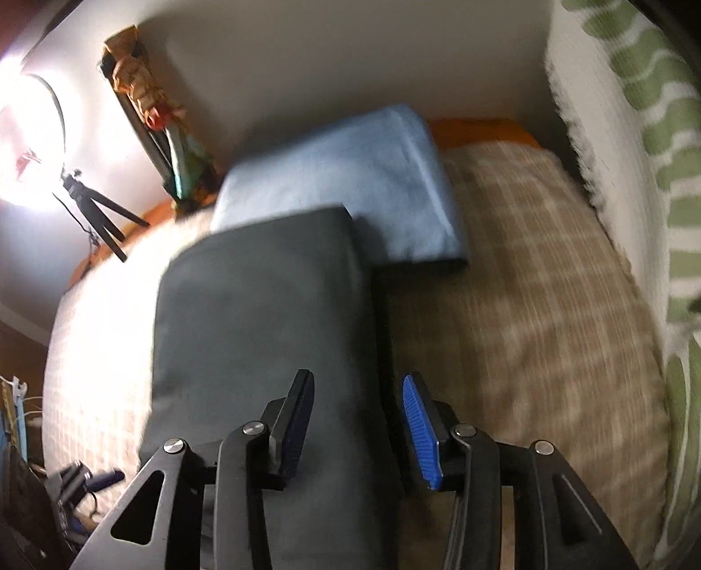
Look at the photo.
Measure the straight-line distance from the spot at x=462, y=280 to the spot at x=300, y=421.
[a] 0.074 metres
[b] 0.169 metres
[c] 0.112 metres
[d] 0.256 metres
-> b
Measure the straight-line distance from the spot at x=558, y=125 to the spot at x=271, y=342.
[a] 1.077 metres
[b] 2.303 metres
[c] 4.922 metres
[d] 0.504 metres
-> d
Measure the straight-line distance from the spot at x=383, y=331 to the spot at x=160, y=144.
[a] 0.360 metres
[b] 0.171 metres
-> a
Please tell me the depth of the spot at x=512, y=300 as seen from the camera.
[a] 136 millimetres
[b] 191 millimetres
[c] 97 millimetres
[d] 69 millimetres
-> b
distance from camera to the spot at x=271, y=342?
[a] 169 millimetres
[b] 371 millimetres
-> a
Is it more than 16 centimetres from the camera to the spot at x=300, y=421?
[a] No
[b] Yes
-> a
